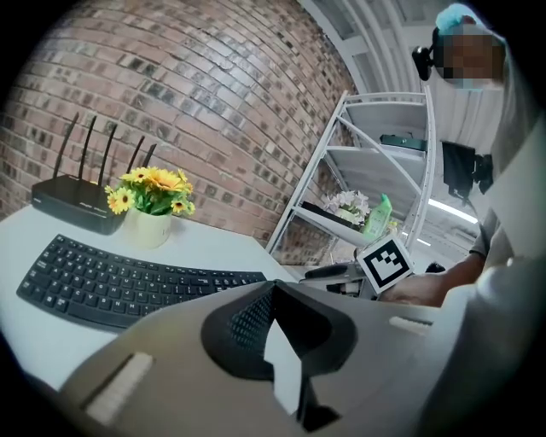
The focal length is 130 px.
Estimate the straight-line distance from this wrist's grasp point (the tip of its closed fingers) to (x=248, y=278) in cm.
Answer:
19.7

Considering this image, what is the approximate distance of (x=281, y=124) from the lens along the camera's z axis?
0.55 meters

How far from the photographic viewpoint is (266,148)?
1.839 feet

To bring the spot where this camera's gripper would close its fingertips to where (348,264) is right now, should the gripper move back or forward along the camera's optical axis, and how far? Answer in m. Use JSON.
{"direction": "forward", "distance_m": 0.123}

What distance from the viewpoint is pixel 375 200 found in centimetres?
93.0

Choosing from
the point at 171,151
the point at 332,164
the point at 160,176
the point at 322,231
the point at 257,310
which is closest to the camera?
the point at 257,310

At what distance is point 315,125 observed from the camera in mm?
669

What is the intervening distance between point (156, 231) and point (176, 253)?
7.1 cm

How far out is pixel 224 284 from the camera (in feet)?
0.72

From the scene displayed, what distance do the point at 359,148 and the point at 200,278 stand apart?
0.83 m

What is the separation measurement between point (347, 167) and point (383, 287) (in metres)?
0.87

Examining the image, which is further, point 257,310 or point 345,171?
point 345,171

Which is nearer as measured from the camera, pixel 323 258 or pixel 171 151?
pixel 171 151

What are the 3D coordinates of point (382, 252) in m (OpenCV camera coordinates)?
(0.153, 0.048, 0.144)

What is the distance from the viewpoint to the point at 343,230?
0.51 metres

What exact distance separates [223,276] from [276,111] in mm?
696

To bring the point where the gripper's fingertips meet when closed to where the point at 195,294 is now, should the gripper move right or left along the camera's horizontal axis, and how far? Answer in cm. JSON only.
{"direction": "left", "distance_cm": 12.8}

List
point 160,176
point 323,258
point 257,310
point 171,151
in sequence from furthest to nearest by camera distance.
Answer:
point 323,258 > point 171,151 > point 160,176 > point 257,310

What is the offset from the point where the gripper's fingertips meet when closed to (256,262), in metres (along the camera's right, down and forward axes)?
(-0.066, 0.106, 0.332)

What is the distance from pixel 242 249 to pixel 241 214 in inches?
7.49

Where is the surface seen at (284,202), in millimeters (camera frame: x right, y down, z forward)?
(69, -89, 750)

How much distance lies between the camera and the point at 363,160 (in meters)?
0.61

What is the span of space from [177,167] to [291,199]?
1.840ft

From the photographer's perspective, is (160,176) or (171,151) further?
(171,151)

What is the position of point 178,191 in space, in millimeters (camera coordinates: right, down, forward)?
(-203, -57, 239)

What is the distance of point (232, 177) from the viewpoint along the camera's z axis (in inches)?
20.49

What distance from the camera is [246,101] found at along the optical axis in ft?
1.39
